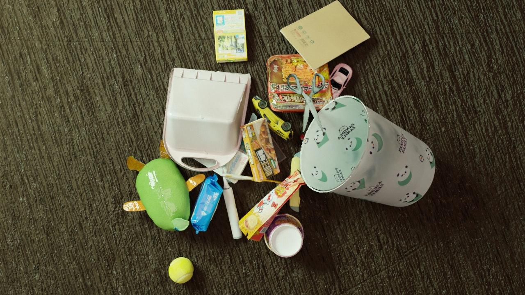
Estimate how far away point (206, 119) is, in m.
0.934
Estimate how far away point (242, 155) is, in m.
1.010
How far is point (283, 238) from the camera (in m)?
0.935
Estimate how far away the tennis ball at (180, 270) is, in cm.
99.3
